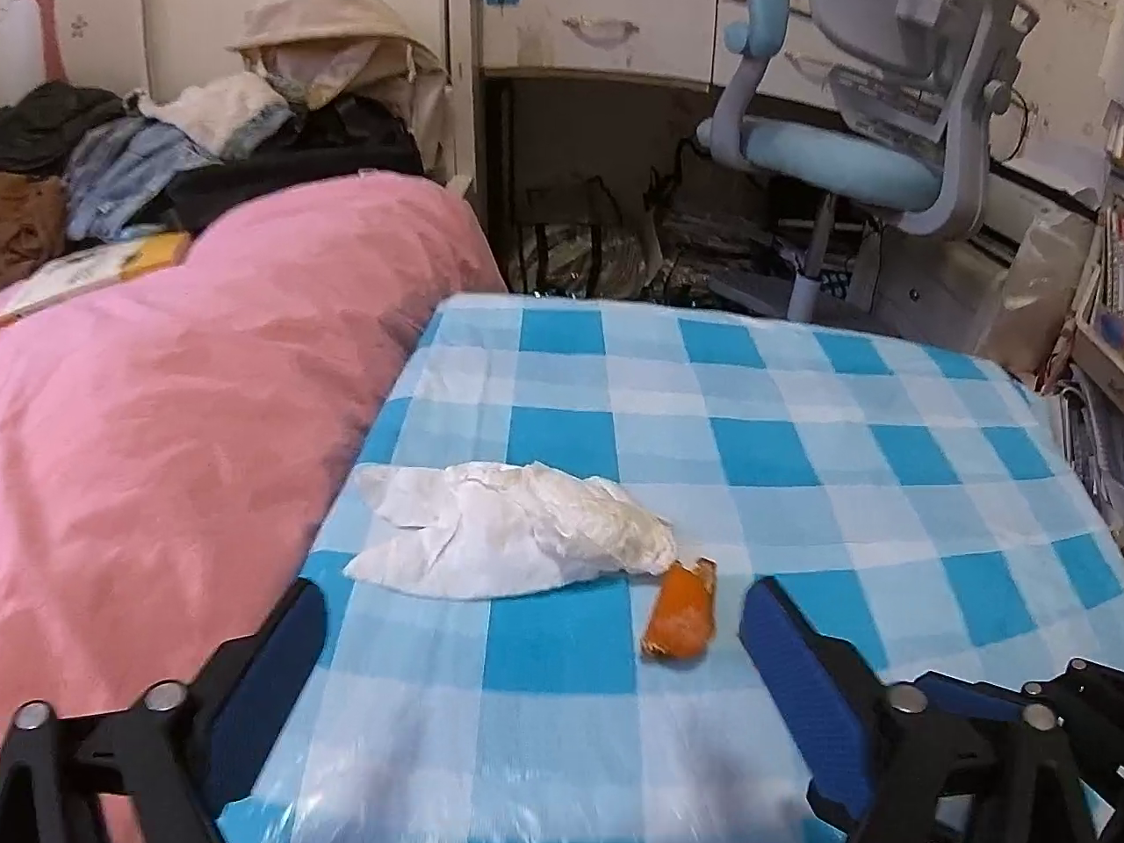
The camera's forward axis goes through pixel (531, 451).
With axes x forward, y left, z up, give the vector in cm that goes from the camera to the white tissue.
22.6, 2.2, -3.9
